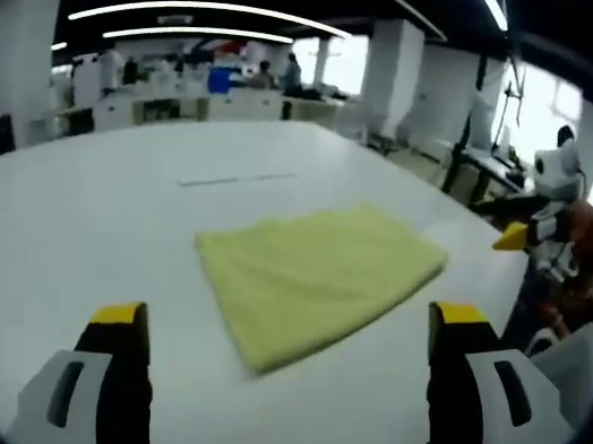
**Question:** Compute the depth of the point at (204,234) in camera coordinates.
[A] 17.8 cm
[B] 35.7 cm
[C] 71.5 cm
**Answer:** B

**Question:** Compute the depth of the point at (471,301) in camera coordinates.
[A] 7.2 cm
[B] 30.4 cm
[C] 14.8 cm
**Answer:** B

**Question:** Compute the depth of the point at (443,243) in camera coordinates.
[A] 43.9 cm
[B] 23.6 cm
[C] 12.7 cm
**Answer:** A

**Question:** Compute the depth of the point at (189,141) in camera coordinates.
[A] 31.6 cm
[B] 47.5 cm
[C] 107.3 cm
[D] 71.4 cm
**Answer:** D

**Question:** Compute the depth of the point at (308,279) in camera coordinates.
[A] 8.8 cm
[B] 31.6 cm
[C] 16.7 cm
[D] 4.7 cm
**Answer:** B

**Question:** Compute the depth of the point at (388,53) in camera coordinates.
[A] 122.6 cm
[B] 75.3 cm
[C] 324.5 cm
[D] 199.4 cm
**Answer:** C

